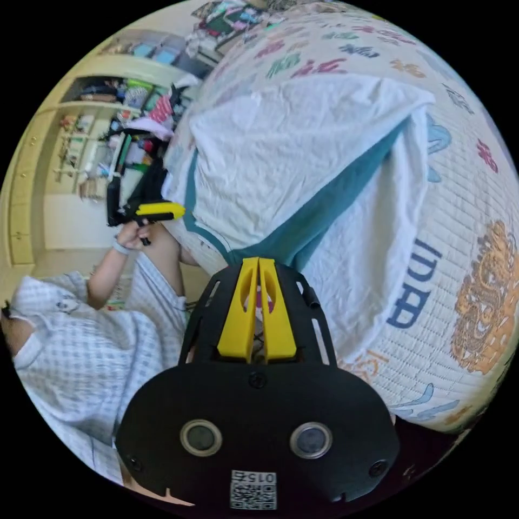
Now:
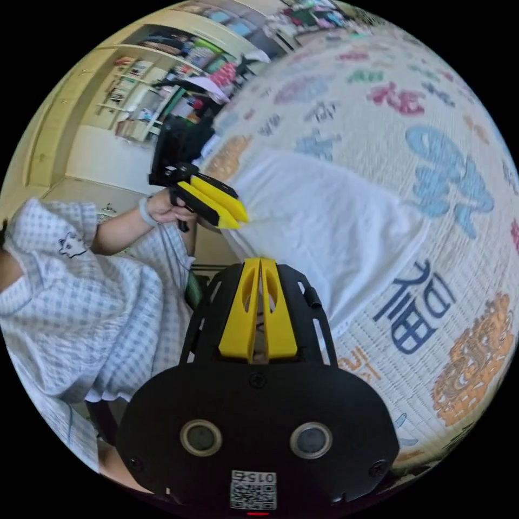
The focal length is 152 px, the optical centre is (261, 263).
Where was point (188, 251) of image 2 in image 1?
[177, 292]
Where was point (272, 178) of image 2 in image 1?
[225, 202]
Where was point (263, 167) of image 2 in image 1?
[215, 193]
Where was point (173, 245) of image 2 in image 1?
[160, 289]
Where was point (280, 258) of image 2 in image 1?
hidden
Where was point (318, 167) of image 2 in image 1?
[261, 177]
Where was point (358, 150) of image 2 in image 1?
[293, 145]
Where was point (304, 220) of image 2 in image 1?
[263, 233]
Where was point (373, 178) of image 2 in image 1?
[314, 167]
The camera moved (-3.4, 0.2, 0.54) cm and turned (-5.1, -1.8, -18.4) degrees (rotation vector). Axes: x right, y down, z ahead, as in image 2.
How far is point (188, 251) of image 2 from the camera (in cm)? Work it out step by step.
Same point in image 1: (177, 292)
Lens distortion: too large to triangulate
Depth by eye ≈ 45.7 cm
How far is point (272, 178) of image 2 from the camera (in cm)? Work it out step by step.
Same point in image 1: (225, 202)
Lens distortion: too large to triangulate
Depth by eye ≈ 24.6 cm
